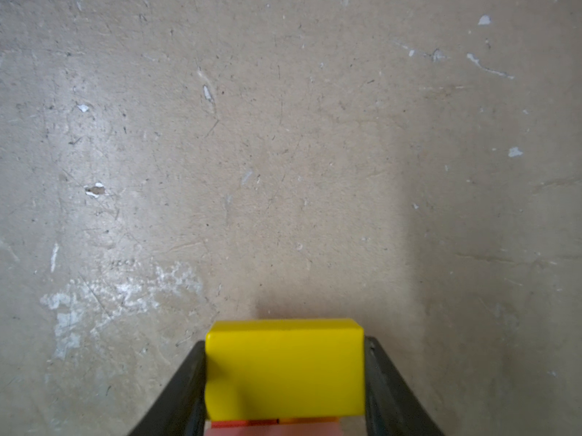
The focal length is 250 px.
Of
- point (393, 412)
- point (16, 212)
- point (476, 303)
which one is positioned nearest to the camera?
point (393, 412)

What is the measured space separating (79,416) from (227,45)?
7.35 inches

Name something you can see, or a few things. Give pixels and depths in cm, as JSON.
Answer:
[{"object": "yellow block", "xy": [284, 377], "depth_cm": 8.7}]

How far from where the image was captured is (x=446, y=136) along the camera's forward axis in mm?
140

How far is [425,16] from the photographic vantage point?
139 mm

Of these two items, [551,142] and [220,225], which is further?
[551,142]

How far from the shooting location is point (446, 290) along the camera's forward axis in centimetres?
14.0

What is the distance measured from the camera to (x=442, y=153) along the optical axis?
0.140 meters

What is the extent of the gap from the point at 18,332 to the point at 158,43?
0.485ft

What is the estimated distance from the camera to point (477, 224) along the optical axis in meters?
0.143

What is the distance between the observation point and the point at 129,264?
0.117 metres

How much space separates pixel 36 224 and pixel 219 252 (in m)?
0.087

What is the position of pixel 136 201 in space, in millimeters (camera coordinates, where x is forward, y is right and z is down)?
(118, -76, -8)

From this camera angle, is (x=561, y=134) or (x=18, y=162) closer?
(x=18, y=162)

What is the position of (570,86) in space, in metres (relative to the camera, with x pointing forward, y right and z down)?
(0.151, 0.163, -0.072)

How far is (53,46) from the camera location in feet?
0.372

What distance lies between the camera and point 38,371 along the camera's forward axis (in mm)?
112

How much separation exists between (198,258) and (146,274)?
0.026m
